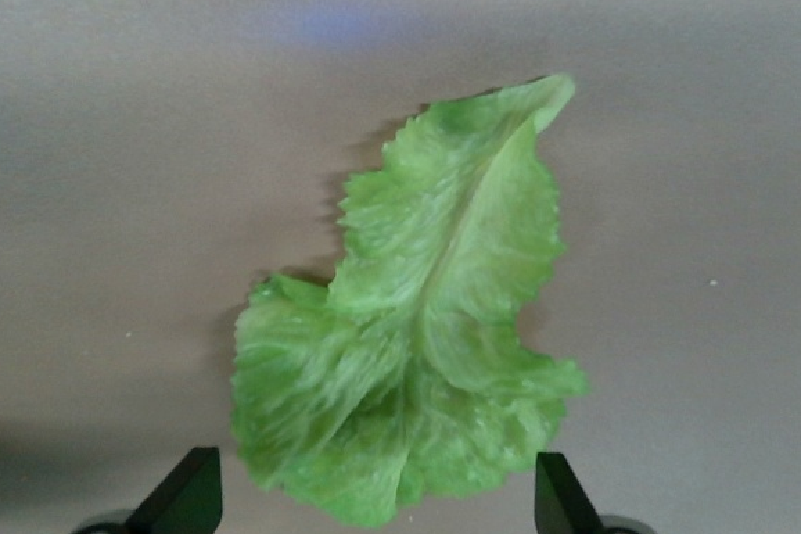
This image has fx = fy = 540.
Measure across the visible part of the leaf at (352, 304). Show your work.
Physical size ≈ 8.6 cm
Opposite edges: (246, 309), (533, 297)
Size in pixels = √((533 − 246)² + (309 − 297)²) = 287 px
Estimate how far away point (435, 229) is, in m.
0.154
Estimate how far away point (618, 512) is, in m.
0.243
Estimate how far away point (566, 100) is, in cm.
14.8
